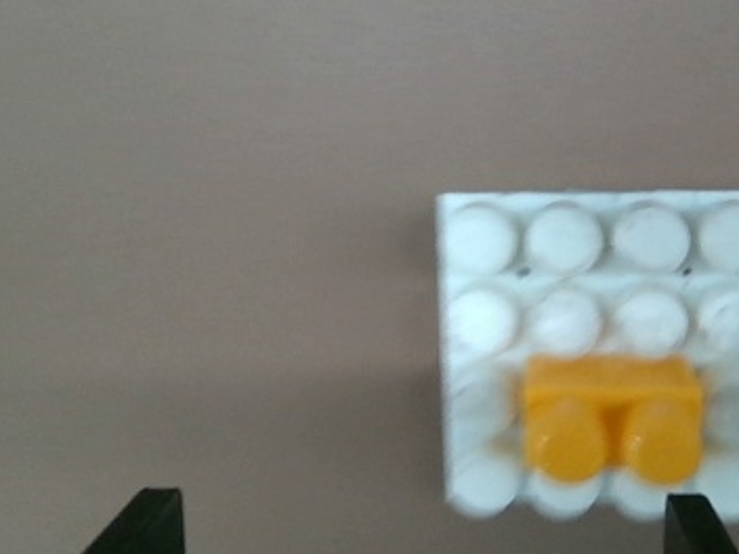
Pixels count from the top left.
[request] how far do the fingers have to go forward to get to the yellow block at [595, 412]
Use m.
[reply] about 0.114 m
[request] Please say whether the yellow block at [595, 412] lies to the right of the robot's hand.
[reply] yes
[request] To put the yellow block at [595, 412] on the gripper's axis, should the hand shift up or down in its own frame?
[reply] down
